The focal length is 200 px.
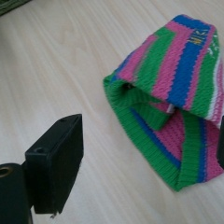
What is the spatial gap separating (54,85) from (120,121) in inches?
3.88

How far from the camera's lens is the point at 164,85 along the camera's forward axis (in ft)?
0.521

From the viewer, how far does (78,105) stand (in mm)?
243

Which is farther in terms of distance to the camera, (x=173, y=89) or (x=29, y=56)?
(x=29, y=56)

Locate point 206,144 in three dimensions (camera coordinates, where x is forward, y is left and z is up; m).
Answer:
(0.191, -0.093, -0.032)

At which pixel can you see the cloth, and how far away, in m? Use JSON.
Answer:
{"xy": [175, 93], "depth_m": 0.156}

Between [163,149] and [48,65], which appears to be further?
[48,65]

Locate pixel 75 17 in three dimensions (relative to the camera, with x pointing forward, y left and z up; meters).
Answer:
(0.293, 0.050, 0.135)

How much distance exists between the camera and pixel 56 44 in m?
0.283

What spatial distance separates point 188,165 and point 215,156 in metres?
0.027

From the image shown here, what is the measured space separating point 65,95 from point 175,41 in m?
0.141

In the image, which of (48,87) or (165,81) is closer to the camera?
(165,81)

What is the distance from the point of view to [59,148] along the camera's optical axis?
0.233 feet

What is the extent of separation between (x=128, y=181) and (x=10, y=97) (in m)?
0.181

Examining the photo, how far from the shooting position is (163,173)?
193 mm

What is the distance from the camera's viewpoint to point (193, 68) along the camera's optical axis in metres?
0.171

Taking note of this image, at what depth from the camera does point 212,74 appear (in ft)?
0.560

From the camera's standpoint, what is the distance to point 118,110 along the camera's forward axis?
0.749ft
